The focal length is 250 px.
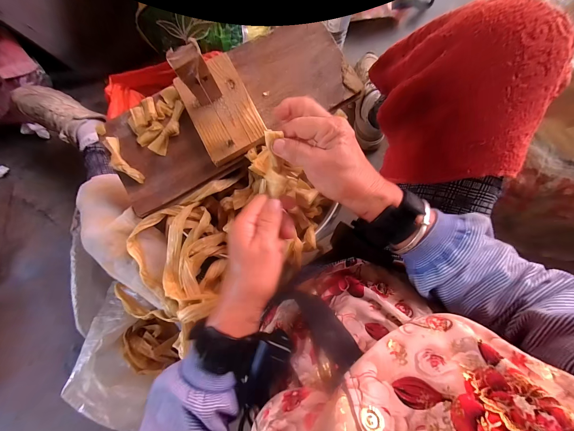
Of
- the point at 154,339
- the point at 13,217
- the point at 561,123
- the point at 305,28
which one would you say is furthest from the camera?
the point at 13,217

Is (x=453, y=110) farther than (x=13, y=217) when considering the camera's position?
No

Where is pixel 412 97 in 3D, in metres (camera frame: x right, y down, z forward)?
(0.150, -0.141, 0.299)

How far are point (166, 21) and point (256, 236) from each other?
61.7 centimetres

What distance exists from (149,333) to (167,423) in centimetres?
44.0

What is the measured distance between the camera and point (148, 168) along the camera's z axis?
38.9 cm

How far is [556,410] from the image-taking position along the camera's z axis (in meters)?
0.120

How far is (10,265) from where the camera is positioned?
719 mm

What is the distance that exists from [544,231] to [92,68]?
1374 mm

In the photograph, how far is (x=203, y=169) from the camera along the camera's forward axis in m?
0.370

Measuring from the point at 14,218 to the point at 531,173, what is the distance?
128.1cm

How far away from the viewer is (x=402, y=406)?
6.35 inches

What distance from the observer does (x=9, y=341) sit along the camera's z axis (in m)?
0.729

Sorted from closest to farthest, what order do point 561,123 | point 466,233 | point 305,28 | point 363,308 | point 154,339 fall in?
point 466,233
point 363,308
point 305,28
point 561,123
point 154,339

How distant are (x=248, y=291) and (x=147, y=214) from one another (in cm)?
23.4

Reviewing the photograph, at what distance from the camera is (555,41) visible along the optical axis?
8.91 inches

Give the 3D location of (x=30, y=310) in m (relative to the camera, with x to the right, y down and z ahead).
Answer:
(-0.753, 0.278, 0.735)

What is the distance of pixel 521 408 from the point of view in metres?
0.132

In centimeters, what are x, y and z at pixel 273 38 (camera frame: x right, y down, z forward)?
(-2.1, -27.3, 38.7)

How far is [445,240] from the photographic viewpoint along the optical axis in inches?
9.38

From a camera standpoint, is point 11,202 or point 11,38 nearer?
point 11,38

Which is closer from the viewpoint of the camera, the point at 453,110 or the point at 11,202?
the point at 453,110

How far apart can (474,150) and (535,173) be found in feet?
1.172
